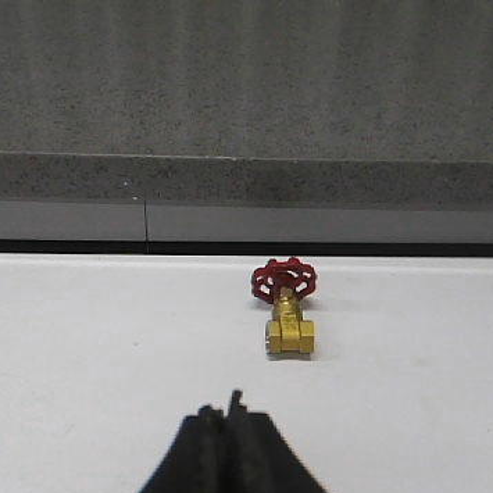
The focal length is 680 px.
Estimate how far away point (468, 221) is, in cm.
58.7
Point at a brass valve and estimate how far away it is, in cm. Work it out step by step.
Pixel: (281, 283)
Opposite edges: (283, 261), (283, 352)
Size in the image = 352 - 261 = 91 px
Physical size ≈ 7.2 cm
Distance = focal length × physical size / size in the image = 680 × 7.2 / 91 = 53.8 cm
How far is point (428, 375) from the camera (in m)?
0.491
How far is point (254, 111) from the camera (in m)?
0.610
